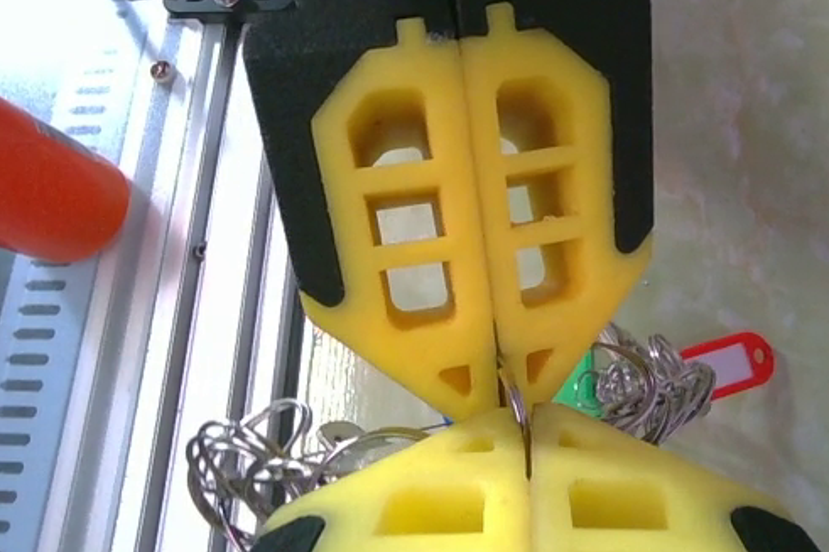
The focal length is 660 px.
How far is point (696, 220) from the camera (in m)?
0.296
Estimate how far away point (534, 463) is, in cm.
7.3
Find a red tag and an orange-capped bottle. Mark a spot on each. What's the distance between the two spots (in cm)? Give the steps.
Red tag: pixel (743, 362), depth ≈ 27.4 cm
Orange-capped bottle: pixel (49, 201), depth ≈ 25.7 cm
Offset across the image ≈ 28.8 cm
Depth offset = 27.4 - 25.7 = 1.7 cm
Straight-line distance = sqrt(offset across the image^2 + depth offset^2) = sqrt(28.8^2 + 1.7^2) = 28.9 cm
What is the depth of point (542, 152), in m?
0.090
